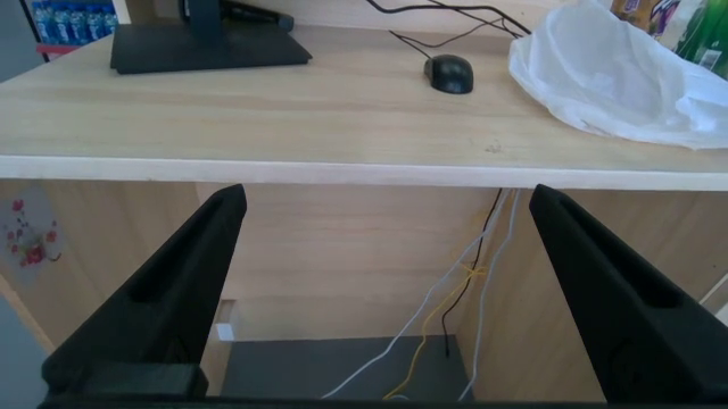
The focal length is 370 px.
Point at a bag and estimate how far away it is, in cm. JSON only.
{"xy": [615, 74], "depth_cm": 33.7}
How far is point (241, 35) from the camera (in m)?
0.499
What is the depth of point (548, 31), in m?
0.414
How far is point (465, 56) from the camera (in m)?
0.555
